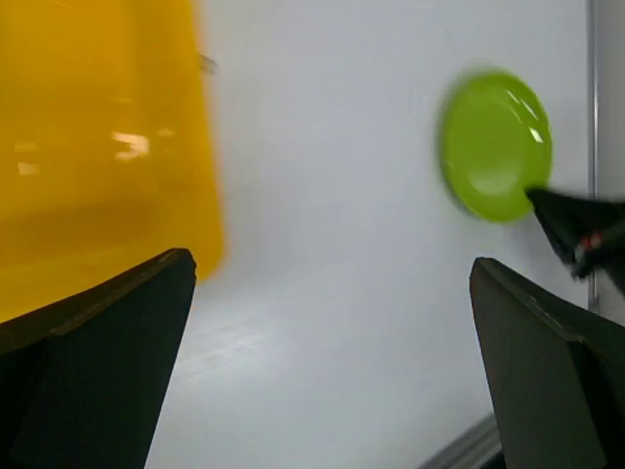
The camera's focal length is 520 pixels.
1. Suppose two copies of the orange plate at column 71, row 172 slid sideways at the same speed in opposite directions. Which way, left or right, is the one that exits the photo last going?
right
2. From which side should air be blown at the orange plate at column 71, row 172 to move it toward the photo's middle, right or left?
left
